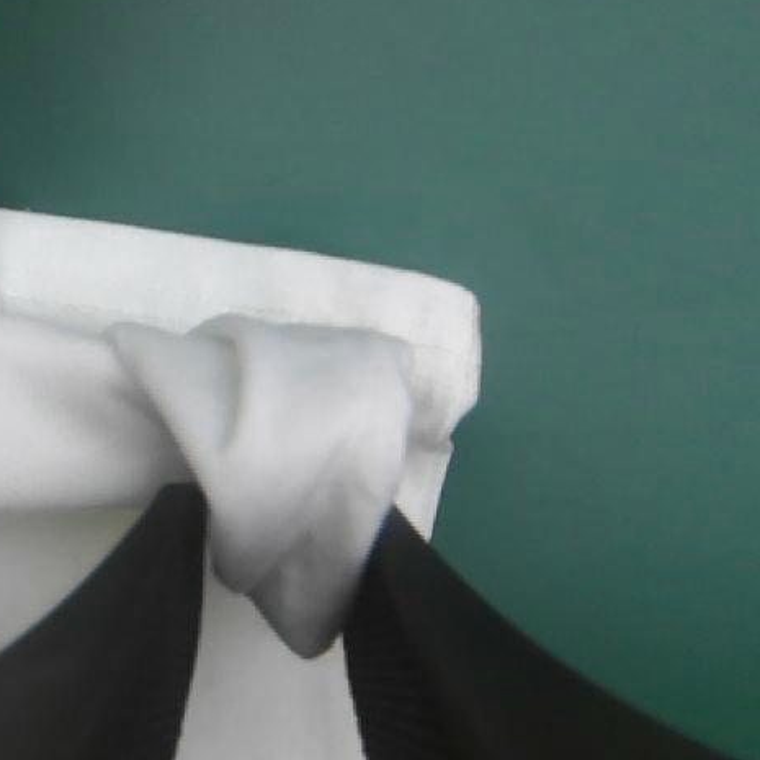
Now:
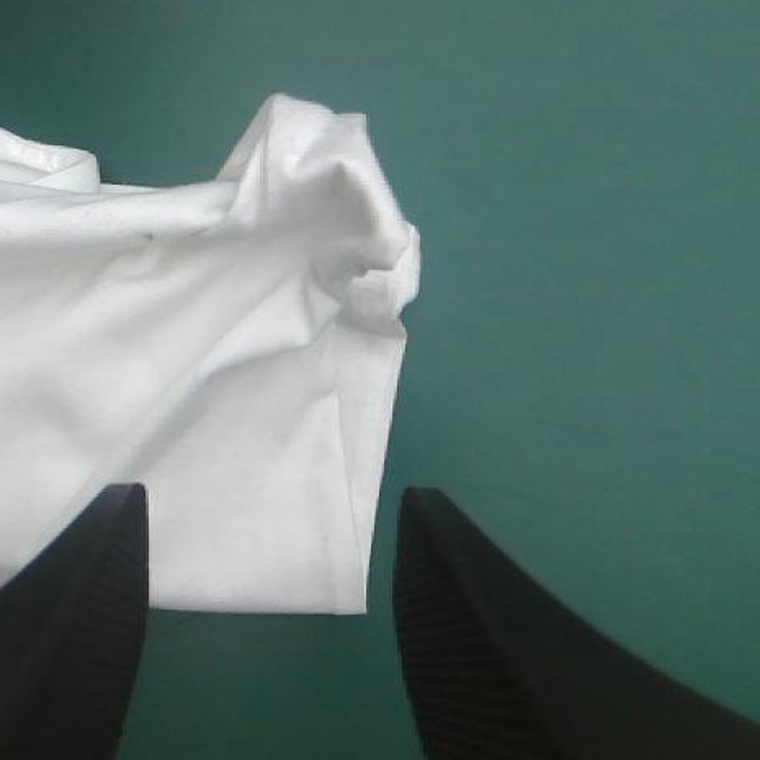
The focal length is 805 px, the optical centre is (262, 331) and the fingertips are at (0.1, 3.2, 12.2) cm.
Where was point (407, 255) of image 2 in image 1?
[464, 342]
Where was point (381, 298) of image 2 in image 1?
[425, 412]
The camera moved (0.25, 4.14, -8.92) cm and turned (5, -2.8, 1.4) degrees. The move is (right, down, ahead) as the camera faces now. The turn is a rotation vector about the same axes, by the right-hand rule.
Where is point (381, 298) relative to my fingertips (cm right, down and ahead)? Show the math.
In image 1: (425, 412)
Lens distortion: small
Corrected for the turn = (425, 412) rotated by (-5, 2.8, -1.4) degrees = (472, 481)
Disparity in y = 481 − 298 = 183 px
Pixels from centre = 481 − 331 = 150 px
Depth = (focal length × move down − pixels from centre × move ahead) ÷ disparity = (805 × 4.14 − 150 × (-8.92)) ÷ 183 = (3332.7 − (-1338)) ÷ 183 = 4670.7 ÷ 183 = 25.5 cm
Right of the camera = (x − centre x) × depth ÷ focal length = (381 − 262) × 25.5 ÷ 805 = 3.8 cm
Down from the camera = (y − centre y) × depth ÷ focal length = (298 − 331) × 25.5 ÷ 805 = -1.0 cm
From the fingertips = (right, down, depth) − fingertips = (3.8, -1.0, 25.5) − (0.1, 3.2, 12.2) = (3.7, -4.2, 13.3) cm
Between the fingers? no
